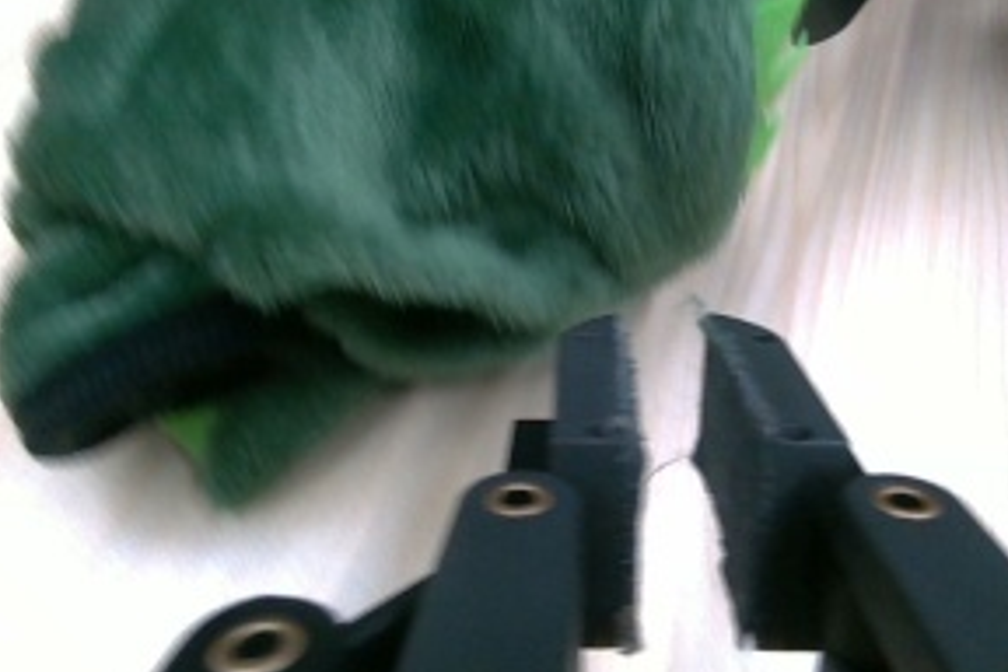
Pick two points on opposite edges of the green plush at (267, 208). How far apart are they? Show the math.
True span ≈ 14.0 cm
Endpoints: (12, 208), (733, 208)
Span in the image = 733 - 12 = 721 px
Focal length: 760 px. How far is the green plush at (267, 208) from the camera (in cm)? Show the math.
Depth = focal length · true span / span in the image = 760 · 14.0 / 721 = 14.8 cm
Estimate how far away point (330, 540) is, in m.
0.153
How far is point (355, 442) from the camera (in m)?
0.164
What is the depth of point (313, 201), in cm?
12.8
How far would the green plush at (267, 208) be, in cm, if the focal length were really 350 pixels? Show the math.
Depth = focal length · true span / span in the image = 350 · 14.0 / 721 = 6.8 cm
